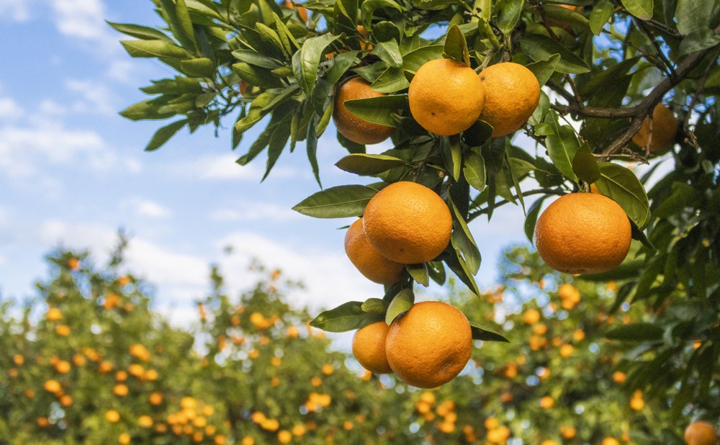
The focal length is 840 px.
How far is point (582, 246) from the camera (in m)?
0.603
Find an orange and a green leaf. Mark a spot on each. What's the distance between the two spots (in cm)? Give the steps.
Orange: at (583, 234), depth ≈ 59.8 cm
Green leaf: at (336, 201), depth ≈ 62.6 cm
Difference in the image plane ≈ 17.8 cm
Depth difference = 62.6 - 59.8 = 2.8 cm
Total distance = √(difference in the image plane² + depth difference²) = √(17.8² + 2.8²) = 18.0 cm
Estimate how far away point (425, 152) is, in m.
0.627
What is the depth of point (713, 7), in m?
0.701
